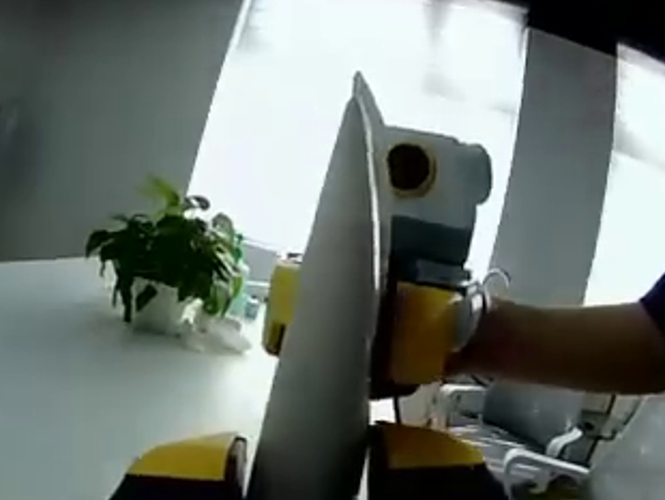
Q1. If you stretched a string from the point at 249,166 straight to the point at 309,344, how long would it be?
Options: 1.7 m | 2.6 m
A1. 2.6 m

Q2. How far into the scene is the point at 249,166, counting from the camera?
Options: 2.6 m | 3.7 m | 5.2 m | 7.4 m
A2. 2.6 m

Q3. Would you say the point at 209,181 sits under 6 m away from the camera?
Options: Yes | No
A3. Yes

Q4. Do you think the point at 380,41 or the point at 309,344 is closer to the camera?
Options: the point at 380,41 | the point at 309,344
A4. the point at 309,344

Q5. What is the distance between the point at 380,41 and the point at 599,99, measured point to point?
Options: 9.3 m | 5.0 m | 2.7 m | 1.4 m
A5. 1.4 m

